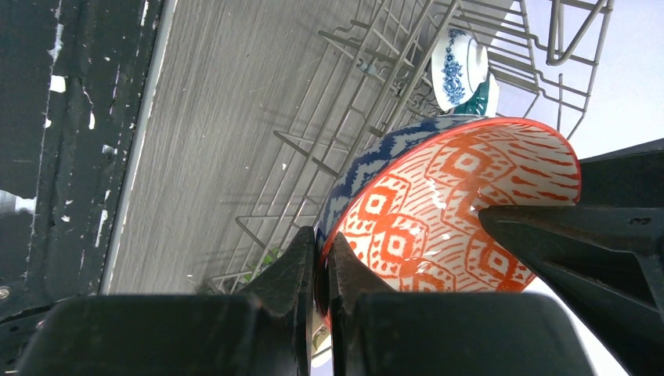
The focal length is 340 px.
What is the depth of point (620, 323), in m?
0.132
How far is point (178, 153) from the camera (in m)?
0.328
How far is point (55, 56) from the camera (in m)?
0.221
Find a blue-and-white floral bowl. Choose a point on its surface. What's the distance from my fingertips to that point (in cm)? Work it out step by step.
Where the fingertips would meet: pixel (320, 233), depth ≈ 14.9 cm
Blue-and-white floral bowl: pixel (460, 58), depth ≈ 44.6 cm
Forward = object depth - fingertip depth = 44.6 - 14.9 = 29.7 cm
Right of the fingertips ≈ 17.8 cm
Down from the fingertips ≈ -19.5 cm
Total distance = √(forward² + right² + down²) = √(29.7² + 17.8² + (-19.5)²) = 39.7 cm
